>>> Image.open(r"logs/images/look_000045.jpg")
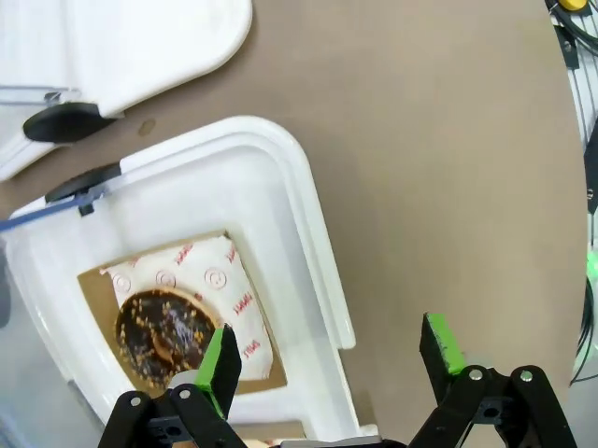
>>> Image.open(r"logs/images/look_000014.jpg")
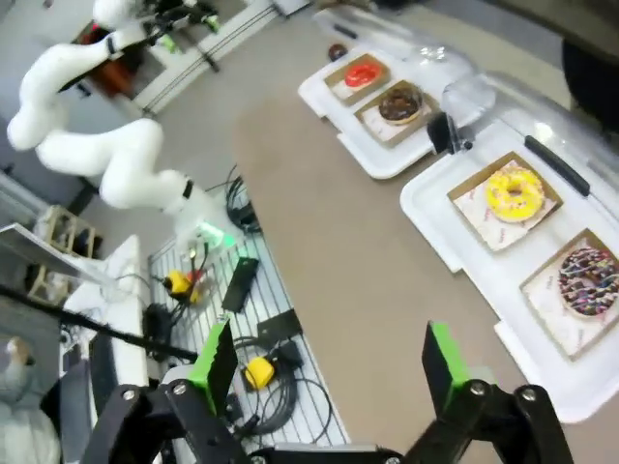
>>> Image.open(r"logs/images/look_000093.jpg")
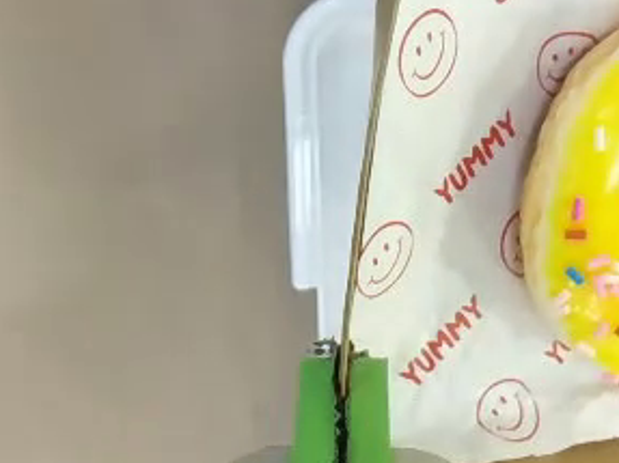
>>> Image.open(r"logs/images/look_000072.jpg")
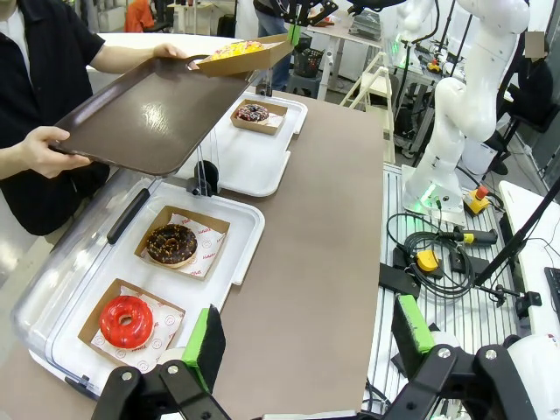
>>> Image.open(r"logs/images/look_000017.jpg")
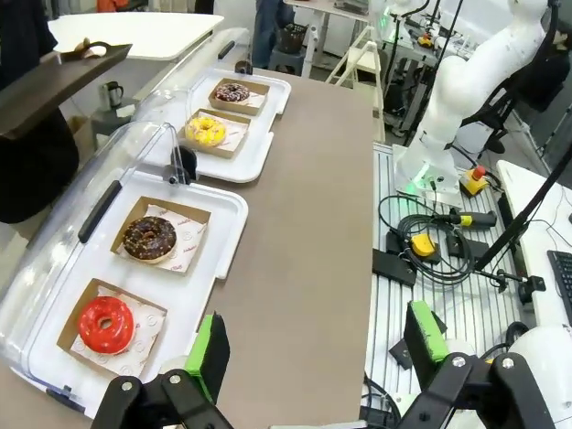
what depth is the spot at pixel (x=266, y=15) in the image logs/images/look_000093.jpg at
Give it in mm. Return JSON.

{"result_mm": 453}

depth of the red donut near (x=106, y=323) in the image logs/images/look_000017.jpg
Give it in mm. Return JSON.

{"result_mm": 427}

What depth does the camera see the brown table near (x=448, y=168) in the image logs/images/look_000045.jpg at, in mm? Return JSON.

{"result_mm": 234}

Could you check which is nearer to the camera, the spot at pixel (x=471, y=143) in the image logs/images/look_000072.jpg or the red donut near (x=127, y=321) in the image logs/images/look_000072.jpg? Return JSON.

{"result": "red donut near (x=127, y=321) in the image logs/images/look_000072.jpg"}

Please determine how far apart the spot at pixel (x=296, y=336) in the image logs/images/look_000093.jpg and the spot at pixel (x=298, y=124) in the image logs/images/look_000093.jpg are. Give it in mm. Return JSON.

{"result_mm": 150}

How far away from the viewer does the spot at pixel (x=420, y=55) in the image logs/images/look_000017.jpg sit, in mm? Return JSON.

{"result_mm": 1980}

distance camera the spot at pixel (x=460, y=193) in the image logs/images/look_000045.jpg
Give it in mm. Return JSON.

{"result_mm": 238}

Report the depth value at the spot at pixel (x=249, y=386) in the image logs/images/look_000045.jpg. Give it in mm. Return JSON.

{"result_mm": 260}

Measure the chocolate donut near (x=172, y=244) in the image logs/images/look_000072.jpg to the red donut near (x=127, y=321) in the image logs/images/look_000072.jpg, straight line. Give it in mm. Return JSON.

{"result_mm": 166}

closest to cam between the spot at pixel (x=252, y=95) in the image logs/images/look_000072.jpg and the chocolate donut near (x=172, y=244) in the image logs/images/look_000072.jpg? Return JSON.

{"result": "chocolate donut near (x=172, y=244) in the image logs/images/look_000072.jpg"}

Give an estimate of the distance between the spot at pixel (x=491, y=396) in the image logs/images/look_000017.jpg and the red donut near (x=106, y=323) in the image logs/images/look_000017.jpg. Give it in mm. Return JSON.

{"result_mm": 493}

